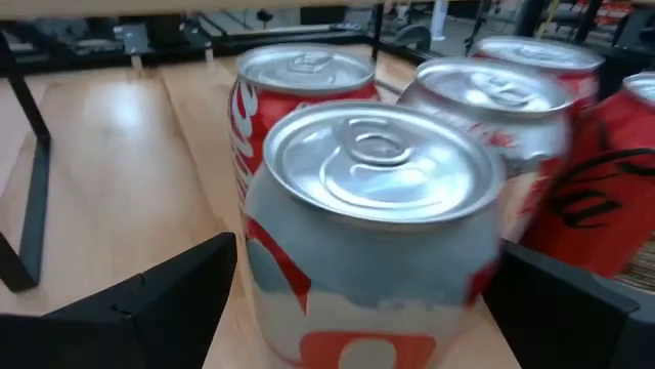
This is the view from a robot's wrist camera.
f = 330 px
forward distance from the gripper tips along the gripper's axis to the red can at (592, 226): 21mm.
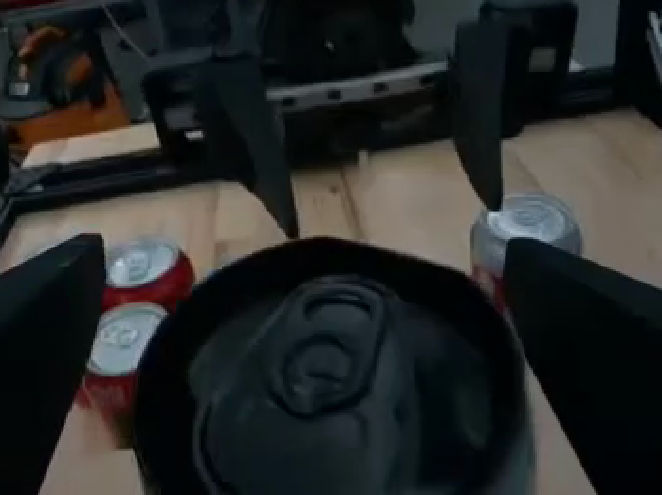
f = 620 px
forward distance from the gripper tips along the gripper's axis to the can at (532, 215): 244mm.
